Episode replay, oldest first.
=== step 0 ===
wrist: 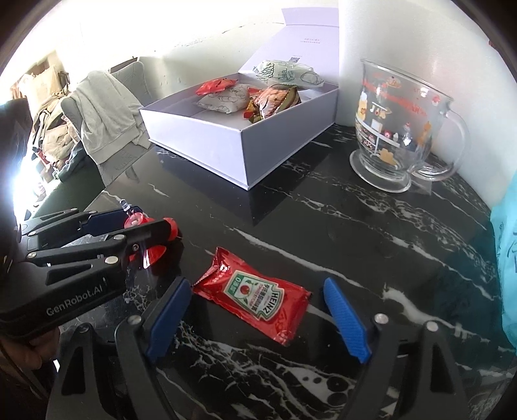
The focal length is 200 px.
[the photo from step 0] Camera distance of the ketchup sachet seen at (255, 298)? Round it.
around 11 centimeters

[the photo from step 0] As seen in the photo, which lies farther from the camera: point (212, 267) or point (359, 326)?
point (212, 267)

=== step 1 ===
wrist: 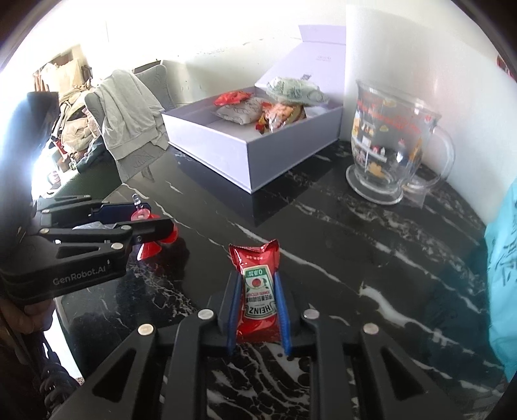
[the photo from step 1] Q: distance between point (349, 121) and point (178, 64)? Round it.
around 97 centimeters

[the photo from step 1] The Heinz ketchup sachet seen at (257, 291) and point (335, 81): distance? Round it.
around 37 centimeters

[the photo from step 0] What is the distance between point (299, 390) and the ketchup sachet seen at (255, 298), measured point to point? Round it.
around 6 centimeters

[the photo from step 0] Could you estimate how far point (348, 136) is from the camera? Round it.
around 24 centimeters

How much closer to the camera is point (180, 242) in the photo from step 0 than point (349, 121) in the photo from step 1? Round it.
11 centimeters

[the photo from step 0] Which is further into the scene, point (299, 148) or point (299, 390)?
point (299, 148)

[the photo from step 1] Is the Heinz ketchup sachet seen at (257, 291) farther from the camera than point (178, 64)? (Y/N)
N

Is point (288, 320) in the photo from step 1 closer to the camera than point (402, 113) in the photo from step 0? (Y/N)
Y

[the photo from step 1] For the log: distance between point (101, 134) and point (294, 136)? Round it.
around 81 centimeters

